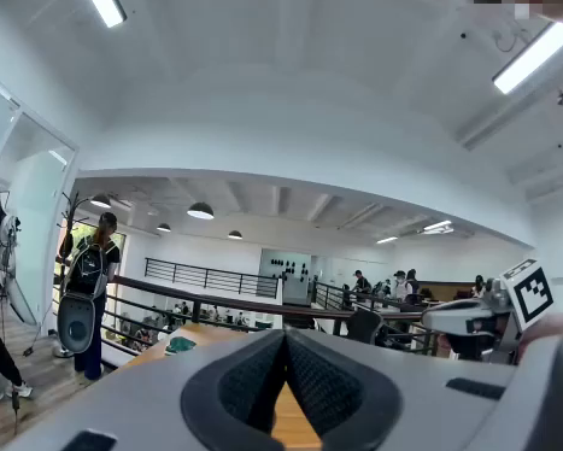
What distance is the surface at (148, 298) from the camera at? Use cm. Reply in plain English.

The surface at (148, 298) appears at a camera distance of 605.8 centimeters.

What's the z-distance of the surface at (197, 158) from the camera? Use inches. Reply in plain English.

The surface at (197, 158) appears at a camera distance of 67.1 inches.

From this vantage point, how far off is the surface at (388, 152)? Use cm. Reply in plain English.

The surface at (388, 152) sits 187.2 centimeters from the camera.

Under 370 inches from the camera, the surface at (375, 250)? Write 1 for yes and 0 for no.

1

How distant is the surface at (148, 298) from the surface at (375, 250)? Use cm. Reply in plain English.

The estimated distance from the surface at (148, 298) to the surface at (375, 250) is 1001.4 centimeters.

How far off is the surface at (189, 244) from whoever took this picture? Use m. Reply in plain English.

The camera is separated from the surface at (189, 244) by 7.886 meters.

